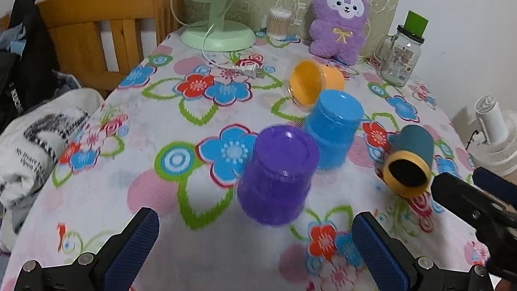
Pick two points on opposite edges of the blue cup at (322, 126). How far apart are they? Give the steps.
Real span ≈ 5.9 cm
Endpoints: (305, 119), (354, 140)
Span in the image = sqrt((354 - 305)^2 + (140 - 119)^2) = 53 px
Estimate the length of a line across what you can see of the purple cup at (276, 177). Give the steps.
Real span ≈ 9.3 cm
Endpoints: (260, 223), (294, 126)
Span in the image = sqrt((294 - 260)^2 + (223 - 126)^2) = 103 px
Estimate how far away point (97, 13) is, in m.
0.505
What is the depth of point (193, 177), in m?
0.244
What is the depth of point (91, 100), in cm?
50.5
